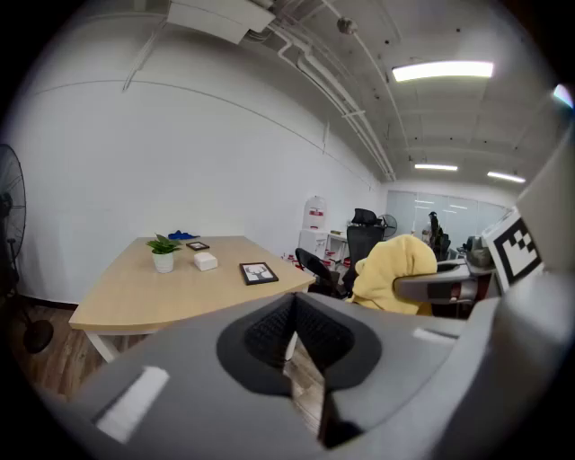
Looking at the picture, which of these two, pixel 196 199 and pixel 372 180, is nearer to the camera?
pixel 196 199

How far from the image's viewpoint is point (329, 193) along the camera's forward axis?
7.268ft

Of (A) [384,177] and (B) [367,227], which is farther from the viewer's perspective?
(A) [384,177]

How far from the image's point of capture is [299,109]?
151.0cm

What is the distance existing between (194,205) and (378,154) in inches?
141.85

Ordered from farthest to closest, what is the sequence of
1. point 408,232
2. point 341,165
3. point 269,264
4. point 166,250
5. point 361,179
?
point 408,232
point 361,179
point 341,165
point 269,264
point 166,250

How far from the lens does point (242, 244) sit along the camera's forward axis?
1.083 m

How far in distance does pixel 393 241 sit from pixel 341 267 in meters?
1.590

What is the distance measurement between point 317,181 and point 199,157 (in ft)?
5.217

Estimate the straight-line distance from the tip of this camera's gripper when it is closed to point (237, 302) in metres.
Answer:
0.395

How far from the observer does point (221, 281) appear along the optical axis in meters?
0.513

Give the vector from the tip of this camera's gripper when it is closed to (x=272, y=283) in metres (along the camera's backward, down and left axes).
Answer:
(-0.451, 0.179, 0.074)

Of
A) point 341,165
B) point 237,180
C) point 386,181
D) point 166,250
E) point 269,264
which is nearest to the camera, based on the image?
point 166,250

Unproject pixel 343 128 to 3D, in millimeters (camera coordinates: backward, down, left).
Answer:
(-2205, -2034, -1111)

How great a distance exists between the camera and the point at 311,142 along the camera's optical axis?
1.757m

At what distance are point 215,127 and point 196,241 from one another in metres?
1.061

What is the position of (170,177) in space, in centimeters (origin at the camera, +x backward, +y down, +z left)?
(-87.8, -44.0, 98.2)

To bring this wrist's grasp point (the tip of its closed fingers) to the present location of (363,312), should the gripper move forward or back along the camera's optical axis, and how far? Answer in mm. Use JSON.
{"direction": "back", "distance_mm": 43}

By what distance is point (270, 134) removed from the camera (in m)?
1.362

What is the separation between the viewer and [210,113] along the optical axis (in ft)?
3.051

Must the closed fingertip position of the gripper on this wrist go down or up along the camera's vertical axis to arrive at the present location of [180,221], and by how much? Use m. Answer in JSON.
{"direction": "up", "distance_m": 0.128}

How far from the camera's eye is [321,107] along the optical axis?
1.747 m

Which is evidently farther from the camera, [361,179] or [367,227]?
[361,179]

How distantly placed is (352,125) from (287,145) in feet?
4.377

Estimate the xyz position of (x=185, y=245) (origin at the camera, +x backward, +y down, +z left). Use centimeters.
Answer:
(-83.9, 11.5, 73.9)

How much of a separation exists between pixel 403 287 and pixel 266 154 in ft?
5.251

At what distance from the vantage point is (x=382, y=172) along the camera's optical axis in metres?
3.975
